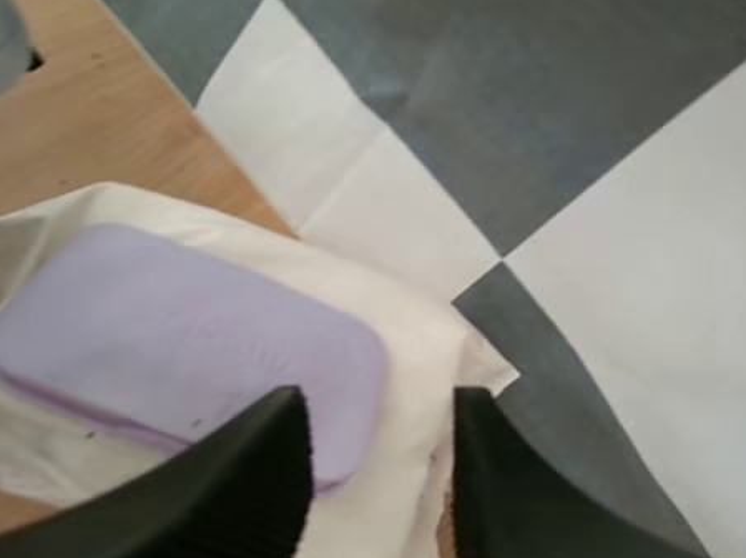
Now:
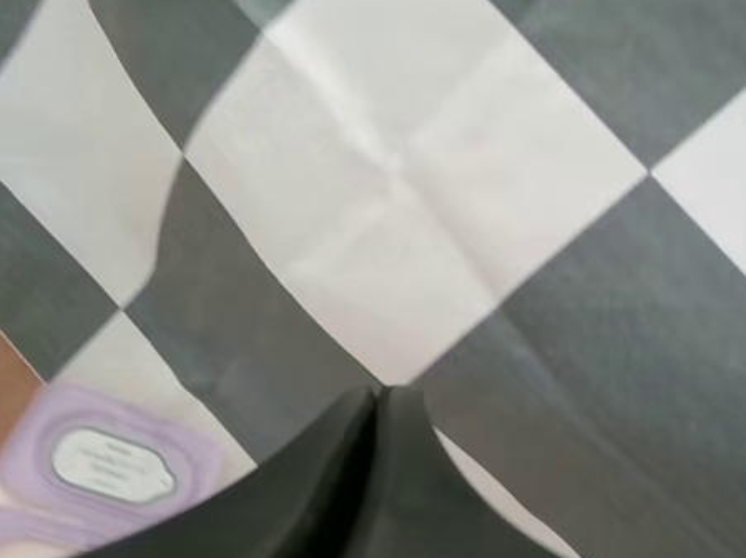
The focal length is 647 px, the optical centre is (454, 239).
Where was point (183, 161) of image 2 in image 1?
out of view
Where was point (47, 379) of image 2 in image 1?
[192, 99]
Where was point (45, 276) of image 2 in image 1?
out of view
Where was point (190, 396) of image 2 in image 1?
[370, 115]
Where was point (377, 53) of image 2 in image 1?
out of view
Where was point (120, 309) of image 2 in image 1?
out of view
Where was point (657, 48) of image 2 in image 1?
out of view
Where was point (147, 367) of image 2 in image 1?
[309, 77]
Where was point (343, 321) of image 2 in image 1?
out of view
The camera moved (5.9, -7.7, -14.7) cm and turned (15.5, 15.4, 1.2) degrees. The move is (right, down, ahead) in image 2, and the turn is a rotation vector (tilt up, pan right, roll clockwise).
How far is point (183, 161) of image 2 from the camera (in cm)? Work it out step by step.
In image 1: out of view, so can't triangulate
Depth by eye ≈ 33.7 cm
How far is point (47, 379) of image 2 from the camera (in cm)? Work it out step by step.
In image 1: (192, 99)
Lens distortion: small
With the camera's turn undone = (192, 99) rotated by (-15.5, -15.4, -1.2) degrees = (-34, 277)
Disparity in y = 277 − 379 = -102 px
Pixels from centre = 277 − 239 = 38 px
Depth = (focal length × move down − pixels from centre × move ahead) / disparity = (647 × (-7.7) − 38 × (-14.7)) / (-102) = (-4981.9 − (-558.6)) / (-102) = -4423.3 / (-102) = 43.4 cm
